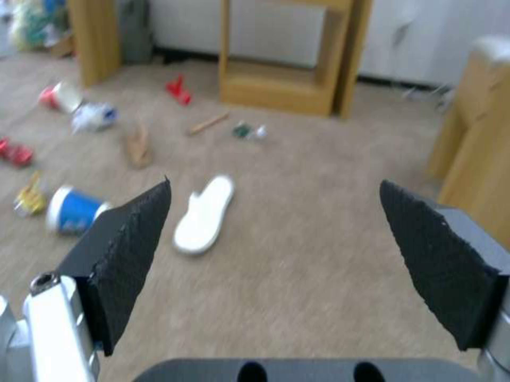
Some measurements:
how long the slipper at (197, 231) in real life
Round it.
26 cm
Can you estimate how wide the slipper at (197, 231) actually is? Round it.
10 cm
